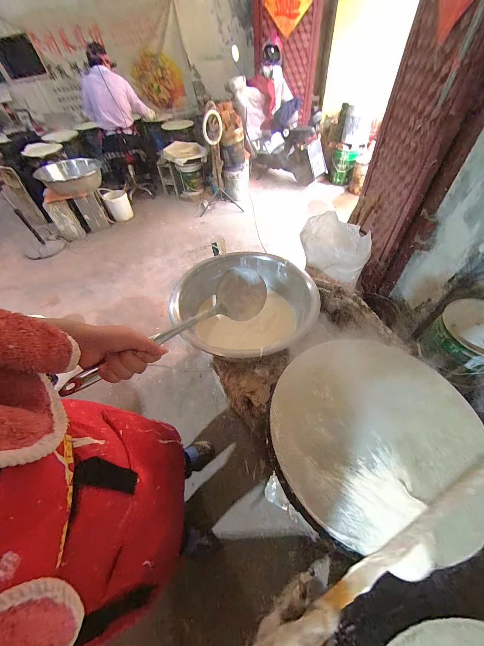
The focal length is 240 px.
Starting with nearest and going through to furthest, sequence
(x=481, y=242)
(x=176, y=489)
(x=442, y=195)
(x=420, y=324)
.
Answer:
(x=176, y=489) < (x=481, y=242) < (x=442, y=195) < (x=420, y=324)

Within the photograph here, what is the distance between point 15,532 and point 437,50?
2082mm

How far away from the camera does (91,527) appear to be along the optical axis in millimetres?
313

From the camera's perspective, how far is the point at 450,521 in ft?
1.14

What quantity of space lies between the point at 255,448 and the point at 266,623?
36.99 inches

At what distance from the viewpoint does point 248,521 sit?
3.534 feet

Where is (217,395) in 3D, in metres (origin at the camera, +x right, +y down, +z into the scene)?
(-0.146, 0.427, 1.426)

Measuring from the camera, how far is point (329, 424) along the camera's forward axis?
1.497 feet

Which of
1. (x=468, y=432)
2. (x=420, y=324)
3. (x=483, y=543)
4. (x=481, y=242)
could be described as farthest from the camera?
(x=420, y=324)

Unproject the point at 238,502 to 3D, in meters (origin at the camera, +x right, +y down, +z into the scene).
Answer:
(-0.017, 0.828, 1.109)

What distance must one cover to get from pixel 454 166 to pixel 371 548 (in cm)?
152.5

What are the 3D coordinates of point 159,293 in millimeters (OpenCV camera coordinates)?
(-760, -273, 2221)

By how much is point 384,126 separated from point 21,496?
229.6cm

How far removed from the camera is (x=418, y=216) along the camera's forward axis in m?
1.35

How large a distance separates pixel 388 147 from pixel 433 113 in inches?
19.44

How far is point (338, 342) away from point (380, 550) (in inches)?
14.05

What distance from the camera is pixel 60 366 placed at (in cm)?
22.7

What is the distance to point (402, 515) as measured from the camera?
0.37 m

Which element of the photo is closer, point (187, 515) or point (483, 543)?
point (483, 543)

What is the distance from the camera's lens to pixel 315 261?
3.916 ft

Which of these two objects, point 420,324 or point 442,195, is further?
point 420,324

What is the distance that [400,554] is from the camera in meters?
0.33

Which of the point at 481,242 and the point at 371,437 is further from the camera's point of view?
the point at 481,242
